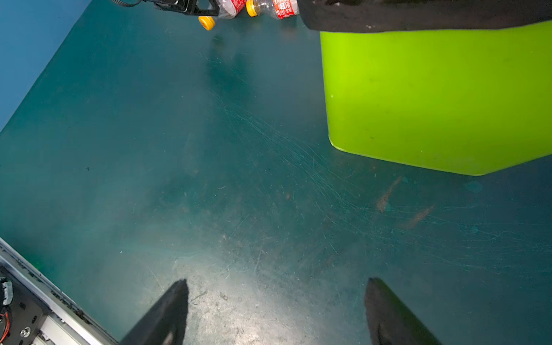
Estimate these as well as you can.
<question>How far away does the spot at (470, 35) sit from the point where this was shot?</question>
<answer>13.3 centimeters</answer>
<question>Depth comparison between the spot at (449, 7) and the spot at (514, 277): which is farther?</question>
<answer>the spot at (514, 277)</answer>
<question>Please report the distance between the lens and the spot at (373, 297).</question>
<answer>9.1 centimeters</answer>
